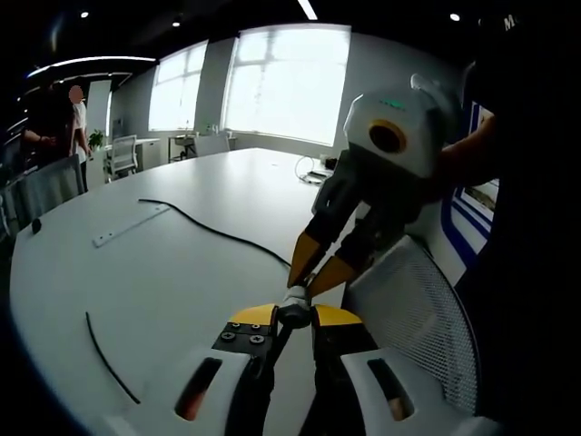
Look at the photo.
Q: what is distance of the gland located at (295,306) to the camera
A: approx. 10.7 centimetres
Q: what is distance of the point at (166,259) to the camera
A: approx. 35.0 centimetres
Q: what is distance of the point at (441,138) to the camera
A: approx. 9.7 centimetres
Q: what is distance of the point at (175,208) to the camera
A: approx. 55.4 centimetres
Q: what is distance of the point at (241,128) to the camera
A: approx. 256.9 centimetres
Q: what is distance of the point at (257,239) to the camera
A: approx. 48.8 centimetres
